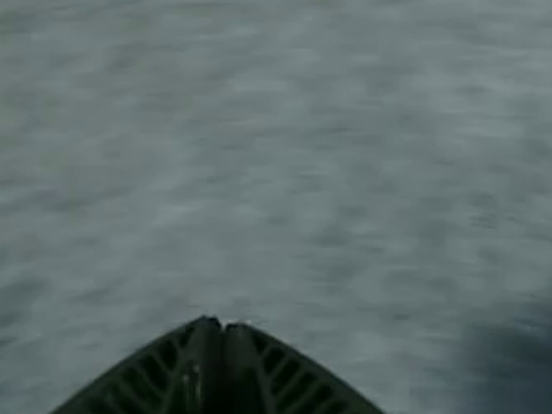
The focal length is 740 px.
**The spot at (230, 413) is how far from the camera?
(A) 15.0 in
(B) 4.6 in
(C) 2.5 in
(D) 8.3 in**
B

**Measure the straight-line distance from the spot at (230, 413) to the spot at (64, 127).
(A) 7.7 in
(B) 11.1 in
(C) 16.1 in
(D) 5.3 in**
A

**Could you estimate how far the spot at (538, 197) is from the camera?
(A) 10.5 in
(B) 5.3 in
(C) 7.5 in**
A

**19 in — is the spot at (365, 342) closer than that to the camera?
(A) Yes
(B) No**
A

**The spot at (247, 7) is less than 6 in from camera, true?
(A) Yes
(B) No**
B

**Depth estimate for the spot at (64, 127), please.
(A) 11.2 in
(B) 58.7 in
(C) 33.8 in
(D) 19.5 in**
A

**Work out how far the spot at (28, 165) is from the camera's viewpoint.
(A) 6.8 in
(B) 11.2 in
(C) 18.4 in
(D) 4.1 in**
B

